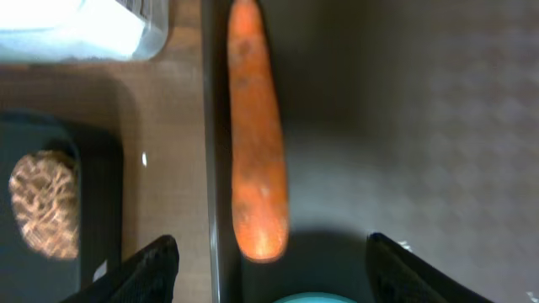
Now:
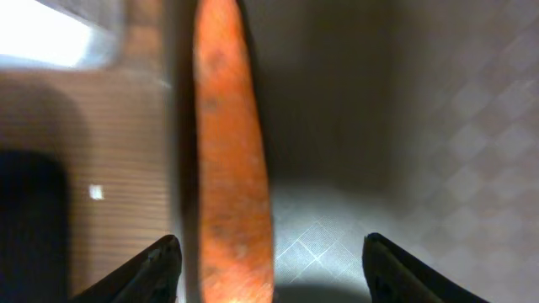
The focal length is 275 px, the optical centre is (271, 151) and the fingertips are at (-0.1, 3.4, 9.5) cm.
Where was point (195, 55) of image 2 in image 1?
[229, 47]
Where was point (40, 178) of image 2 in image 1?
[102, 148]
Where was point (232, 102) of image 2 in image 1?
[257, 81]
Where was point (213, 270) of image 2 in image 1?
[243, 207]
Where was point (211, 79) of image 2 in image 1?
[241, 64]
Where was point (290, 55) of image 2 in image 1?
[299, 45]
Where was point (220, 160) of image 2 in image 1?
[248, 124]
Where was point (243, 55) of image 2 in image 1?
[264, 45]
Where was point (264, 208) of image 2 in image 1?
[281, 160]
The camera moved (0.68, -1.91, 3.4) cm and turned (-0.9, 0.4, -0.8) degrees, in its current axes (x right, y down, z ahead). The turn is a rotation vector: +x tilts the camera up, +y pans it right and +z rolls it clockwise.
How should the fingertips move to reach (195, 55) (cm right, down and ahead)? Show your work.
Match in image 1: (229, 47)
Lens distortion: small
With the camera's turn undone = (229, 47) rotated by (0.9, -0.4, 0.8) degrees = (228, 41)
Parallax in x = 228 − 195 = 33 px
Pixels from centre = 228 − 271 = -43 px
Depth = (focal length × move right − pixels from centre × move ahead) / parallax = (275 × 0.68 − (-43) × 3.4) / 33 = (187 − (-146.2)) / 33 = 333.2 / 33 = 10.1 cm
Right of the camera = (x − centre x) × depth / focal length = (195 − 271) × 10.1 / 275 = -2.8 cm
Down from the camera = (y − centre y) × depth / focal length = (55 − 151) × 10.1 / 275 = -3.5 cm
Offset = (right, down, depth) − fingertips = (-2.8, -3.5, 10.1) − (-0.1, 3.4, 9.5) = (-2.7, -6.9, 0.6) cm
Between the fingers? no
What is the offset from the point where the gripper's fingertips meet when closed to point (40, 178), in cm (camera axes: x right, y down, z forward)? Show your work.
Match in image 1: (102, 148)
Lens distortion: small
With the camera's turn undone = (102, 148) rotated by (0.9, -0.4, 0.8) degrees = (99, 141)
Parallax in x = 99 − 40 = 59 px
Pixels from centre = 99 − 271 = -172 px
Depth = (focal length × move right − pixels from centre × move ahead) / parallax = (275 × 0.68 − (-172) × 3.4) / 59 = (187 − (-584.8)) / 59 = 771.8 / 59 = 13.1 cm
Right of the camera ≈ -11.2 cm
Down from the camera ≈ 1.3 cm
Offset = (right, down, depth) − fingertips = (-11.2, 1.3, 13.1) − (-0.1, 3.4, 9.5) = (-11.1, -2.1, 3.6) cm
Between the fingers? no
